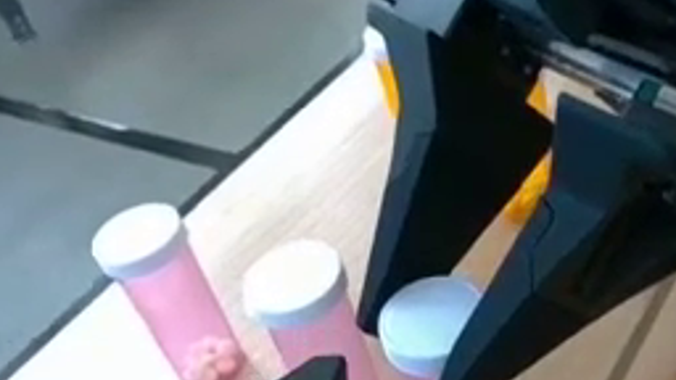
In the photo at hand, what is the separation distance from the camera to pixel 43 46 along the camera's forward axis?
327.0 centimetres

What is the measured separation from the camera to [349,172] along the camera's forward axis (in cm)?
36.0

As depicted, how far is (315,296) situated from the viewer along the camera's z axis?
216mm

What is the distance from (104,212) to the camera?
2.292 m

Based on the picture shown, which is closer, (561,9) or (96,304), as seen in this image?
(561,9)

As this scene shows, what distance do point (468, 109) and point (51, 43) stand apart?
3.279 m

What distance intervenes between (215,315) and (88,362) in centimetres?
6.2

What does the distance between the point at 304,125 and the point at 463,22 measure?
0.688ft

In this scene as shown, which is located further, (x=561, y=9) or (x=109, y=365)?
(x=109, y=365)

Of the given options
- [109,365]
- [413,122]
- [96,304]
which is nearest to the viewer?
[413,122]

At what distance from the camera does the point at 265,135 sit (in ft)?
7.759

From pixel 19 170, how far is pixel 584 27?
2603 millimetres

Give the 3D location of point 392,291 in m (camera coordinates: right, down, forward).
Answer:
(0.014, 0.025, 0.207)

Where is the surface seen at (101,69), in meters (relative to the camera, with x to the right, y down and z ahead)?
(-0.763, -0.390, 2.989)

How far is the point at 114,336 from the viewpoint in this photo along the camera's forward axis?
12.56 inches

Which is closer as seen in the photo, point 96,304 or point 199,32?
point 96,304

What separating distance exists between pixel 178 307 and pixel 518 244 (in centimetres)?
12.3

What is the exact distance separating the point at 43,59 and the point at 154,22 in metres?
0.400

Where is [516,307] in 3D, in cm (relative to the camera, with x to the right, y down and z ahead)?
(3.8, 2.5, 17.9)

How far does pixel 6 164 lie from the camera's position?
263.9 cm

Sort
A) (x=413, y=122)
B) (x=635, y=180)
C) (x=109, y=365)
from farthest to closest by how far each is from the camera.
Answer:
1. (x=109, y=365)
2. (x=413, y=122)
3. (x=635, y=180)

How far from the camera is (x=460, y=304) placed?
0.651ft

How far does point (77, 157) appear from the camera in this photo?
2.568 m
